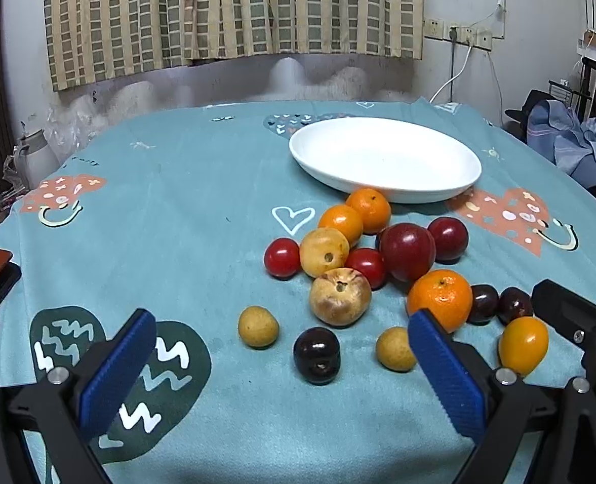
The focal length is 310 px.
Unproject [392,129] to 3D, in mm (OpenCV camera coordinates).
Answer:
(156, -181, 469)

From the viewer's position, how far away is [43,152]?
0.707 meters

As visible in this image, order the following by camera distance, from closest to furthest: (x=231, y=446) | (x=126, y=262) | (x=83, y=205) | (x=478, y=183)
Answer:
(x=231, y=446)
(x=126, y=262)
(x=83, y=205)
(x=478, y=183)

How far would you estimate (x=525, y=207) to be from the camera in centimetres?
31.4

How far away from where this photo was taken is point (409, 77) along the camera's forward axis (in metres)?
1.059

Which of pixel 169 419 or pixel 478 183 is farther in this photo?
pixel 478 183

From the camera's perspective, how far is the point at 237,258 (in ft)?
0.859

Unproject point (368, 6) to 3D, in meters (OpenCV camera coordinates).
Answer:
(0.239, -0.743, 0.765)

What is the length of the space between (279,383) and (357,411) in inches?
1.94

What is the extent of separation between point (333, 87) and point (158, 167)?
90.2cm

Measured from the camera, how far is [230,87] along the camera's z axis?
3.468 ft

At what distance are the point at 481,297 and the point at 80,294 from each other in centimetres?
31.4

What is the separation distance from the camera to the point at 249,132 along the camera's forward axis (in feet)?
1.666

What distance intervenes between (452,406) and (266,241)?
8.90 inches

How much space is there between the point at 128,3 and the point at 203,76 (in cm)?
44.7

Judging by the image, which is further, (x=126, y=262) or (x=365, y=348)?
(x=126, y=262)

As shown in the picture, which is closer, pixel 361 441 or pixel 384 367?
pixel 361 441

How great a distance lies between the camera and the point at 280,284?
23.9cm

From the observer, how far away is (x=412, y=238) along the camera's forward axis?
203 mm

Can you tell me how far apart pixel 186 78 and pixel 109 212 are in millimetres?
940

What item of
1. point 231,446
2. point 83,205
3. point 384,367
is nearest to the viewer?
point 231,446

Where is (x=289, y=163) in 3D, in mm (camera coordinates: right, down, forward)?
(-10, -104, 408)

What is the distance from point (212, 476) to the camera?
12.2cm
